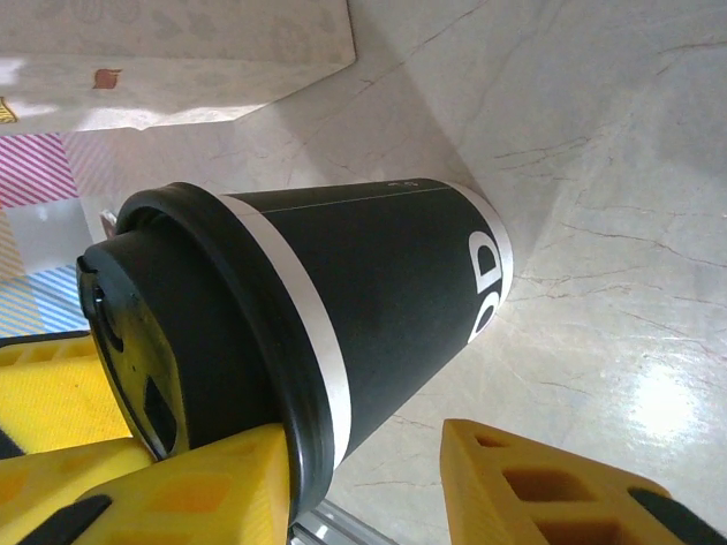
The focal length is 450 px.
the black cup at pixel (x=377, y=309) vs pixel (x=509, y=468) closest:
Pixel (x=509, y=468).
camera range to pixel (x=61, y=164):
60.7 cm.
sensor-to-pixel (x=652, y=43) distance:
11.8 cm.
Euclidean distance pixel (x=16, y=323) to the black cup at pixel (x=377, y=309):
65.5 cm.
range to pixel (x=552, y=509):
6.0 cm.
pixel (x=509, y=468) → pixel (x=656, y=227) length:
9.4 cm.
